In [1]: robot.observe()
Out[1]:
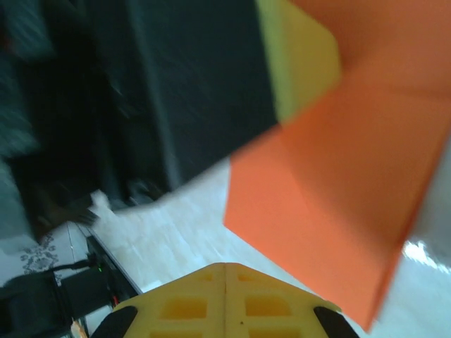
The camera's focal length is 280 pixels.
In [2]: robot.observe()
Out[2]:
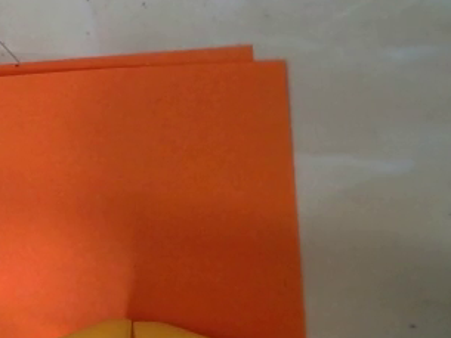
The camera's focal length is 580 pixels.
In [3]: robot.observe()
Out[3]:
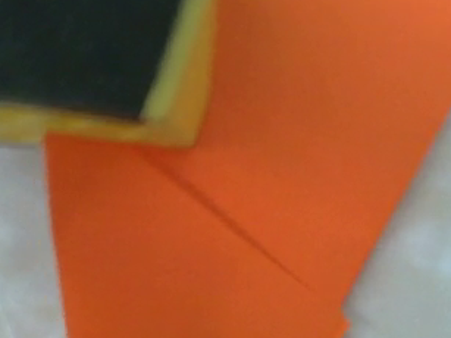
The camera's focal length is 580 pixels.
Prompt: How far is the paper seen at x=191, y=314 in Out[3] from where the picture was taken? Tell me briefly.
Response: Maybe 13.6 cm.

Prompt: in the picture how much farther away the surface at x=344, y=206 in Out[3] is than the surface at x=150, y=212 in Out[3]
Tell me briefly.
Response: About 2.2 cm.

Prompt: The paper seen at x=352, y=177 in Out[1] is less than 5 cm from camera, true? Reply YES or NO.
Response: NO

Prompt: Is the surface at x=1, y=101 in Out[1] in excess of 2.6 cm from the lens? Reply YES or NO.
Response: YES

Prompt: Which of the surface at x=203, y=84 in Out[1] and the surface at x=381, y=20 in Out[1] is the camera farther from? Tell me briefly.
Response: It's the surface at x=381, y=20 in Out[1].

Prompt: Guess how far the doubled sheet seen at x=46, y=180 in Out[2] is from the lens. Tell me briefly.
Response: Approximately 8.8 cm.

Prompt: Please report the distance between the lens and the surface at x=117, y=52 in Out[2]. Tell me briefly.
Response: 7.7 cm, roughly.

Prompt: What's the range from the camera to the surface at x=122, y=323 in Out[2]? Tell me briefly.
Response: Approximately 8.6 cm.

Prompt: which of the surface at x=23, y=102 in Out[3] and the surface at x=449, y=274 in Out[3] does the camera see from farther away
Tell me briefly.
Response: The surface at x=449, y=274 in Out[3].

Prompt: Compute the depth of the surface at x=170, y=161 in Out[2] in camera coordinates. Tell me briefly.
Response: Looks like 7.9 cm.

